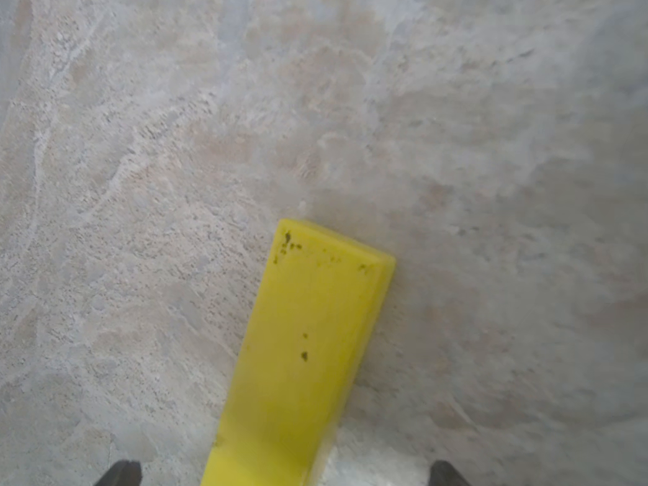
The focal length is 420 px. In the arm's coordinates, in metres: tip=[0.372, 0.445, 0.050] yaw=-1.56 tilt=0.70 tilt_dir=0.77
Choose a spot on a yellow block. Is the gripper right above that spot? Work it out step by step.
Yellow block: pixel (300, 362)
Spot straight below the gripper: (306, 456)
Error right in the image ≈ -0.002 m
Error up in the image ≈ 0.022 m
Image right, in the arm's axes = (cos(yaw), sin(yaw)) = (cos(-1.56), sin(-1.56)) = (0.011, -1.000)
Image up, in the arm's axes = (-sin(yaw), cos(yaw)) = (1.000, 0.011)
Move = error right × image right + error up × image up = -0.002 × (0.011, -1.000) + 0.022 × (1.000, 0.011) = (0.022, 0.002) m
Goal = tip + move = (0.372, 0.445) + (0.022, 0.002) = (0.394, 0.447) m
Distance to move = √(0.022² + 0.002²) = 0.022 m
Lined up (within 0.02 m)? 0.022 ≥ 0.02, so no
